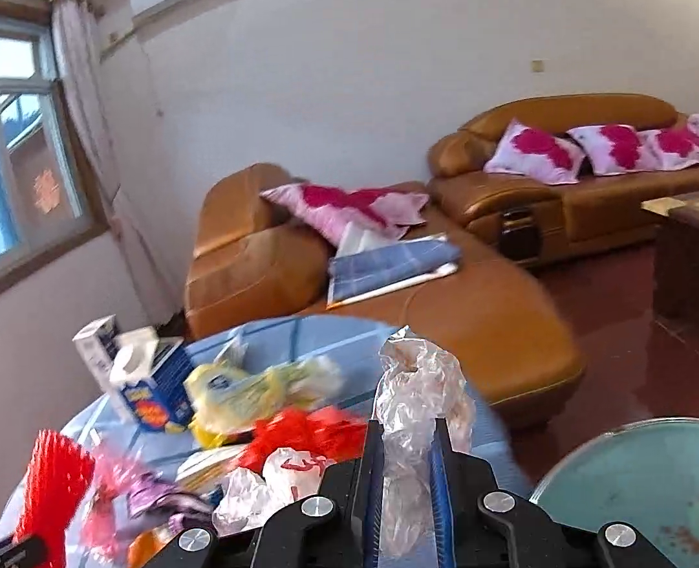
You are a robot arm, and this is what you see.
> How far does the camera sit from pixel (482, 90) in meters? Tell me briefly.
Close to 2.35 m.
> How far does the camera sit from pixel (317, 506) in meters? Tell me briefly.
Close to 0.07 m.
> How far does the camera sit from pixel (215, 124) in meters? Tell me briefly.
Close to 2.38 m.
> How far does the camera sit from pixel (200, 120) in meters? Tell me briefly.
Close to 2.36 m.
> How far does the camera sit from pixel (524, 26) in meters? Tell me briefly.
Close to 2.18 m.
